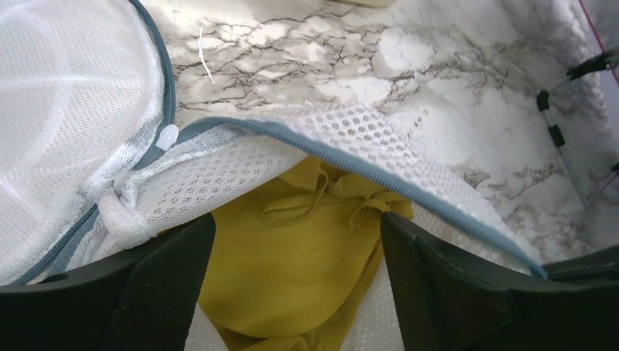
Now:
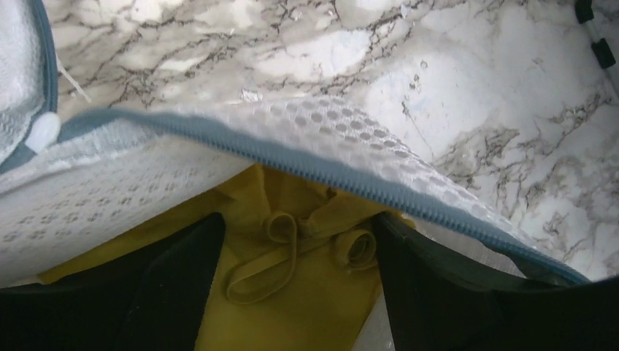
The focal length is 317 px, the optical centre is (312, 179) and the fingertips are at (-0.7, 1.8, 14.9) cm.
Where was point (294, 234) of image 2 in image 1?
[323, 189]
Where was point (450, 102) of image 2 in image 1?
[441, 141]
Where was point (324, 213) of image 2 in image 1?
[350, 182]
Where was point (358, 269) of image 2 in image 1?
[359, 227]
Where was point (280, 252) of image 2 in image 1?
[307, 198]
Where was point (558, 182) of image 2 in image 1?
[518, 222]
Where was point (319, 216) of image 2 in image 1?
[345, 182]
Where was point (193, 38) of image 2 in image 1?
[280, 60]
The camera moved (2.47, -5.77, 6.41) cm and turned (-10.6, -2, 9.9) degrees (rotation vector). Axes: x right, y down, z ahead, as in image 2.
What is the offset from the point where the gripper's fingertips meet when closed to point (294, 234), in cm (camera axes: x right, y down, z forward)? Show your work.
Same point in image 1: (323, 189)
Lens distortion: small
With the camera's turn undone = (323, 189) rotated by (10.6, 2, -9.9) degrees = (331, 127)
Parallax in y = 127 - 234 = -107 px
Pixels from centre = 127 - 179 = -52 px
Depth = (focal length · move down - pixels from centre · move ahead) / parallax = (317 · (-5.77) - (-52) · 6.41) / (-107) = (-1829.09 - (-333.32)) / (-107) = -1495.77 / (-107) = 14.0 cm
Right of the camera = (x - centre x) · depth / focal length = (294 - 312) · 14.0 / 317 = -0.8 cm
Down from the camera = (y - centre y) · depth / focal length = (234 - 179) · 14.0 / 317 = 2.4 cm
Offset = (right, down, depth) - fingertips = (-0.8, 2.4, 14.0) - (-0.7, 1.8, 14.9) = (-0.1, 0.6, -0.9) cm
Is that point where the fingertips would close? yes
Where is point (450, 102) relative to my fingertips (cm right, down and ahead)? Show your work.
Same point in image 1: (441, 141)
Lens distortion: small
With the camera's turn undone = (441, 141) rotated by (10.6, 2, -9.9) degrees = (446, 54)
Parallax in y = 54 - 102 = -48 px
Pixels from centre = 54 - 179 = -125 px
Depth = (focal length · move down - pixels from centre · move ahead) / parallax = (317 · (-5.77) - (-125) · 6.41) / (-48) = (-1829.09 - (-801.25)) / (-48) = -1027.84 / (-48) = 21.4 cm
Right of the camera = (x - centre x) · depth / focal length = (450 - 312) · 21.4 / 317 = 9.3 cm
Down from the camera = (y - centre y) · depth / focal length = (102 - 179) · 21.4 / 317 = -5.2 cm
Offset = (right, down, depth) - fingertips = (9.3, -5.2, 21.4) - (-0.7, 1.8, 14.9) = (10.0, -7.0, 6.5) cm
Is that point where the fingertips would close? no
